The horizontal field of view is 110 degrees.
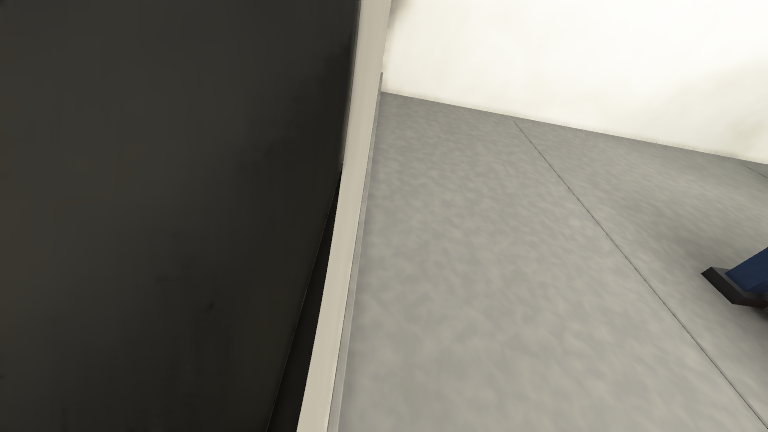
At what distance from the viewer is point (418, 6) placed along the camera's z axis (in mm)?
1550

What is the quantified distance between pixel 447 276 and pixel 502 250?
0.799ft

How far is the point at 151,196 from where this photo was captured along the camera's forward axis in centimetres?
13.2

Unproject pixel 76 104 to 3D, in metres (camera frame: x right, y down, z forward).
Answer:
(-0.106, -0.038, 0.093)

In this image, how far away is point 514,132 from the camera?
1.71 metres

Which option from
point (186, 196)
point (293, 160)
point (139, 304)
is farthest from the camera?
point (293, 160)

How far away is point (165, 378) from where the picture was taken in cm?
16.4

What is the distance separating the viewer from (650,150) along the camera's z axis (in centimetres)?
189.9

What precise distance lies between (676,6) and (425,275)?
7.105 ft

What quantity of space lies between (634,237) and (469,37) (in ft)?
4.53

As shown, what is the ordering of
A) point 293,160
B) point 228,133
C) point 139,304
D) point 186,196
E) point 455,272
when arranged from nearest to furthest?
point 139,304 → point 186,196 → point 228,133 → point 293,160 → point 455,272

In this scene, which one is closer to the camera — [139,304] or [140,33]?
[140,33]

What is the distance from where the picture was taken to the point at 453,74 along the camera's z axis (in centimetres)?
177.7

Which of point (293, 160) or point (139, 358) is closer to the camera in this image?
point (139, 358)

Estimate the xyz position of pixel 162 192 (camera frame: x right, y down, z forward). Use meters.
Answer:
(-0.114, -0.012, 0.139)

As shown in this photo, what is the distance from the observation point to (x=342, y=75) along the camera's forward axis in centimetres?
73.1

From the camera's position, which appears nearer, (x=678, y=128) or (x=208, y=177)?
(x=208, y=177)

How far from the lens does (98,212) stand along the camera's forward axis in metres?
0.11

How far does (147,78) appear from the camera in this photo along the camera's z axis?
0.394 feet

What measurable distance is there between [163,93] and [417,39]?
6.105ft

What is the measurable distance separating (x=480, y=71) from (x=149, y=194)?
2017mm

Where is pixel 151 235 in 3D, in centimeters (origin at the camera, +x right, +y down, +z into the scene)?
(-11.7, 1.0, 13.6)

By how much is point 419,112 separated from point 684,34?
1.61m
